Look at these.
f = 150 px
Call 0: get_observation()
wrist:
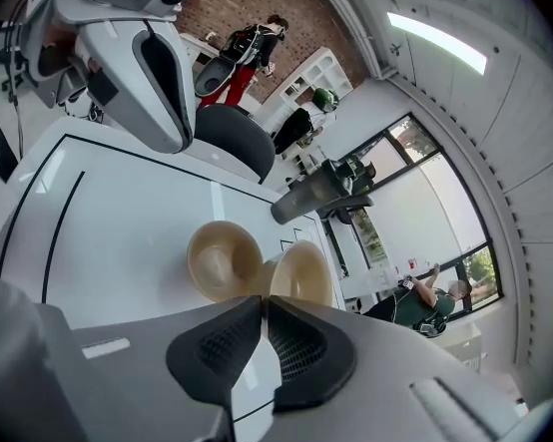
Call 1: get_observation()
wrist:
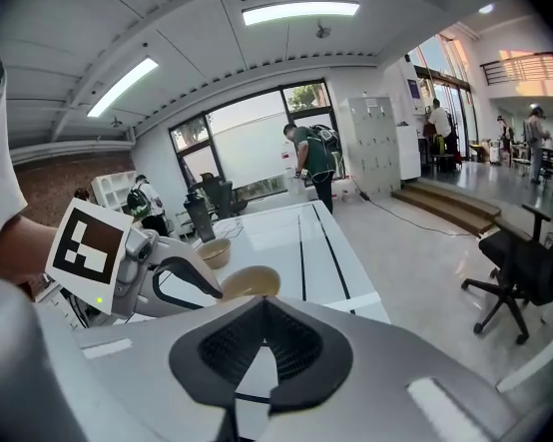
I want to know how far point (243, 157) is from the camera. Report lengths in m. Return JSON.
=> {"estimate_m": 3.02}
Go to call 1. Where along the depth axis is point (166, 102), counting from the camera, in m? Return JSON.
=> {"estimate_m": 2.05}
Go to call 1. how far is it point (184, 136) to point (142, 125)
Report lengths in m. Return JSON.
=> {"estimate_m": 1.03}
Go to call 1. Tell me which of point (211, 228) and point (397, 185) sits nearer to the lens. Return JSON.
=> {"estimate": "point (211, 228)"}
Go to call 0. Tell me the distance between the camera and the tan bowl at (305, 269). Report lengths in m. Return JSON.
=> {"estimate_m": 0.16}
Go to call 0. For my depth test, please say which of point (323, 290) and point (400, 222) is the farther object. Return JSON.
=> {"estimate": "point (400, 222)"}
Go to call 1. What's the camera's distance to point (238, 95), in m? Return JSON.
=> {"estimate_m": 2.43}
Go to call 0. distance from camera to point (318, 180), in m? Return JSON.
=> {"estimate_m": 0.31}
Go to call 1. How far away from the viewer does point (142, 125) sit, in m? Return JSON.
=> {"estimate_m": 2.25}
